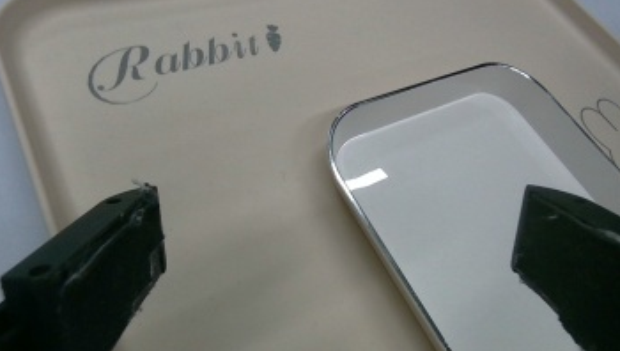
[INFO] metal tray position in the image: [466, 227]
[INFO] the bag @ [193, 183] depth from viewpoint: not in the image
